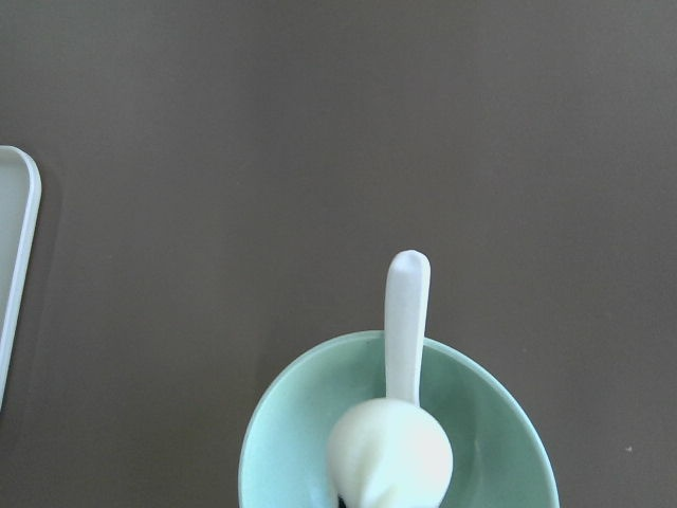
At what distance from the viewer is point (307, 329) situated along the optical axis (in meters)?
0.281

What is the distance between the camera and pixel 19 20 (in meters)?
0.396

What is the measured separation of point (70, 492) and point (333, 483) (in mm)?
256

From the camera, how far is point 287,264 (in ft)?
0.952

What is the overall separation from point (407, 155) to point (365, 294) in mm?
82

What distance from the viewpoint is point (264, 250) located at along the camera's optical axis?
0.296m

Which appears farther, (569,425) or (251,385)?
(251,385)

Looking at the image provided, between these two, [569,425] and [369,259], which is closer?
[569,425]

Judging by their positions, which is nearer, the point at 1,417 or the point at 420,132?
the point at 420,132

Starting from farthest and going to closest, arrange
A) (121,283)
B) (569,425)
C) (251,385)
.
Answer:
(121,283), (251,385), (569,425)

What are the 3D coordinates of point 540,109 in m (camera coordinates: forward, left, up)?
(0.255, -0.104, 0.075)

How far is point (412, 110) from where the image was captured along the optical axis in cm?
27.7

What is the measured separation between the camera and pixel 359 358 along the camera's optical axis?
22.6 cm

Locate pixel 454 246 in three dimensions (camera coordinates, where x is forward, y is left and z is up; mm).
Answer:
(260, -61, 3)

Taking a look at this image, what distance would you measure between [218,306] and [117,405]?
0.096 meters

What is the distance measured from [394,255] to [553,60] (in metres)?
0.132

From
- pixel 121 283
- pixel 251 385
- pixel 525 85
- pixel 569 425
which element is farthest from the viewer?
pixel 121 283

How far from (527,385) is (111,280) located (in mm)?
266

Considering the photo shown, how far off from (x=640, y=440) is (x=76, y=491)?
33.0 centimetres

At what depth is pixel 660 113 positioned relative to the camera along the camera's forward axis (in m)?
0.237

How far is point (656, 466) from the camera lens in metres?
0.219

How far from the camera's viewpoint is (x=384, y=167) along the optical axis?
27.8cm

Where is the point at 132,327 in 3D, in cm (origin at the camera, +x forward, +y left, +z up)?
(32.0, 13.5, -4.9)
